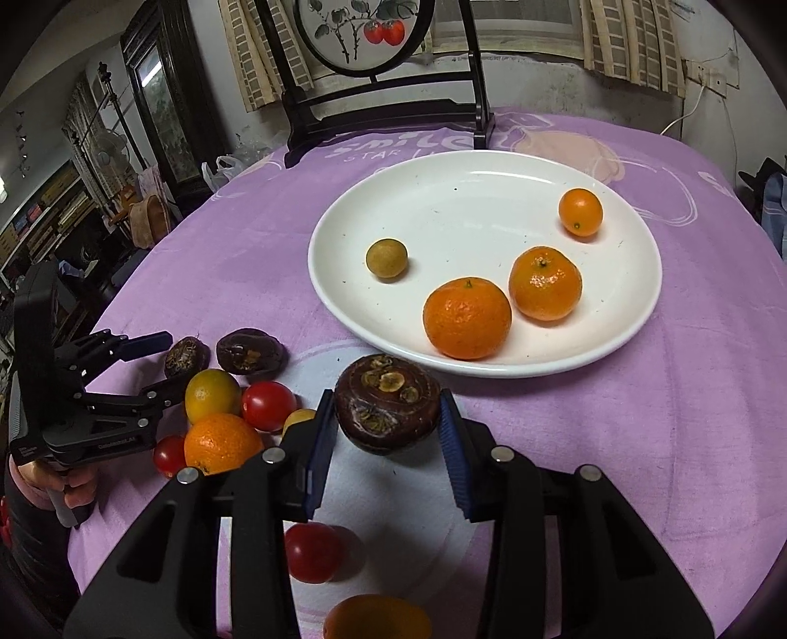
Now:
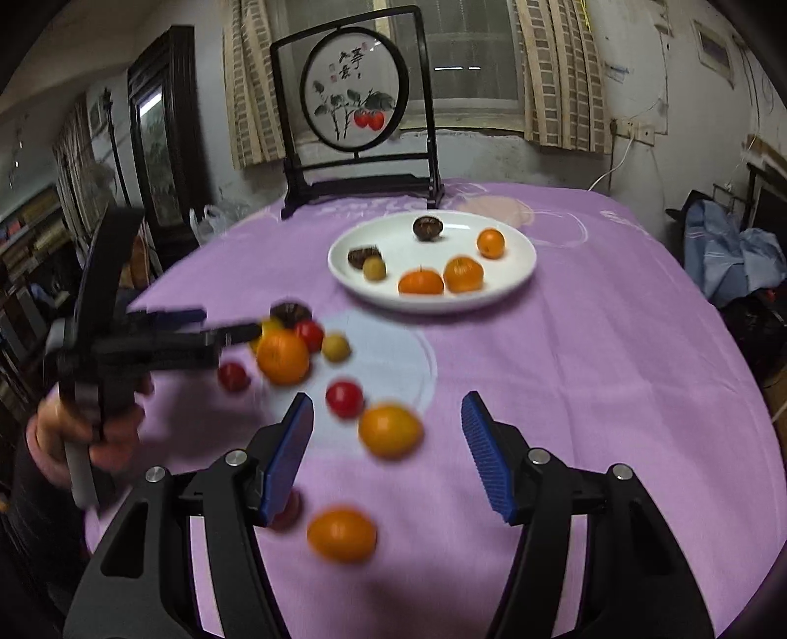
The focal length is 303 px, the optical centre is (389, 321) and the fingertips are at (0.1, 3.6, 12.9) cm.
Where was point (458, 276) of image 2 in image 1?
[540, 292]
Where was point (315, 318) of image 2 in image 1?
[285, 358]
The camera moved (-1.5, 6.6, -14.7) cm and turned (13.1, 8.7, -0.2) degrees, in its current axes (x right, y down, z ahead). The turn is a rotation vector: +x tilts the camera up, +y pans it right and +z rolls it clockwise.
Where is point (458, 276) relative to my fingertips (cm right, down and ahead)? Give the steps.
In image 1: (540, 292)
Lens distortion: small
Without the rotation = (540, 292) rotated by (-13.1, -8.7, 0.2) degrees = (487, 362)
Disparity in y = 362 − 276 = 86 px
Pixels from centre = 362 − 321 = 41 px
Depth = (focal length × move down − pixels from centre × move ahead) / disparity = (303 × 6.6 − 41 × (-14.7)) / 86 = (1999.8 − (-602.7)) / 86 = 2602.5 / 86 = 30.3 cm
Right of the camera = (x − centre x) × depth / focal length = (458 − 389) × 30.3 / 303 = 6.9 cm
Down from the camera = (y − centre y) × depth / focal length = (276 − 321) × 30.3 / 303 = -4.5 cm
From the fingertips = (right, down, depth) − fingertips = (6.9, -4.5, 30.3) − (0.1, 3.6, 12.9) = (6.8, -8.1, 17.4) cm
Would closing now pinch that exact spot? no
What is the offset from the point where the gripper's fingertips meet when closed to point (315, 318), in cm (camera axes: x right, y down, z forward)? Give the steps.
In image 1: (285, 358)
Lens distortion: small
Without the rotation = (285, 358) rotated by (-13.1, -8.7, 0.2) degrees = (222, 437)
Disparity in y = 437 − 318 = 119 px
Pixels from centre = 437 − 321 = 116 px
Depth = (focal length × move down − pixels from centre × move ahead) / disparity = (303 × 6.6 − 116 × (-14.7)) / 119 = (1999.8 − (-1705.2)) / 119 = 3705 / 119 = 31.1 cm
Right of the camera ≈ -7.9 cm
Down from the camera ≈ -0.3 cm
From the fingertips = (right, down, depth) − fingertips = (-7.9, -0.3, 31.1) − (0.1, 3.6, 12.9) = (-8.0, -3.9, 18.2) cm
Would closing now pinch that exact spot? no
